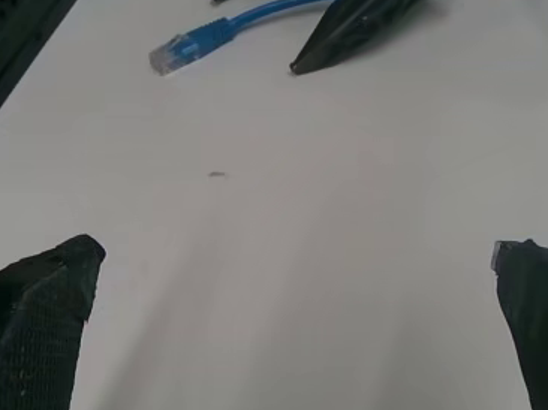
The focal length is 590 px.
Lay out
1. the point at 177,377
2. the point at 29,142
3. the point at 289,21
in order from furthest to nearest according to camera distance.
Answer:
1. the point at 289,21
2. the point at 29,142
3. the point at 177,377

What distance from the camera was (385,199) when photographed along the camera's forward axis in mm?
213

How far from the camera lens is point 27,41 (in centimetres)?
27.1

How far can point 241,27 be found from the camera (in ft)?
0.91

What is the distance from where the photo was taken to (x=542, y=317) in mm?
86

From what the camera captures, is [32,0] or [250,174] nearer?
[250,174]

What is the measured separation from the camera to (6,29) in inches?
10.08

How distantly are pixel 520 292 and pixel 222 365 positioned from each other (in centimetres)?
10.5

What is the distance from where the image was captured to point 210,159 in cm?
23.0

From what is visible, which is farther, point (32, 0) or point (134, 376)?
point (32, 0)

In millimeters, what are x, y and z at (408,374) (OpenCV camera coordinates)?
(38, 49, 170)

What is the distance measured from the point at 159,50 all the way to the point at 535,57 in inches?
6.50

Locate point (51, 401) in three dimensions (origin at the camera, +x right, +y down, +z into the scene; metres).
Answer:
(-0.031, 0.027, 0.080)

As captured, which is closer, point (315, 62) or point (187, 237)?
point (187, 237)

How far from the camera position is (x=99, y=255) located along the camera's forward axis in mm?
109

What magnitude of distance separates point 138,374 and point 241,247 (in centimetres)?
5.5

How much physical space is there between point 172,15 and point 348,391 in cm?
20.7

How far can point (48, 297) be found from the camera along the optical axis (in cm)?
8.0

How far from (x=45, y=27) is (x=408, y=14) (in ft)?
0.57

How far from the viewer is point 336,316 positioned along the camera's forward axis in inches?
7.29

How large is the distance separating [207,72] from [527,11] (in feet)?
0.49

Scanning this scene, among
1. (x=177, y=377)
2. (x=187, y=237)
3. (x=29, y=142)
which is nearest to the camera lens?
(x=177, y=377)

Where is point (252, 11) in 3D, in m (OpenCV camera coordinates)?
(-0.010, -0.091, 0.276)
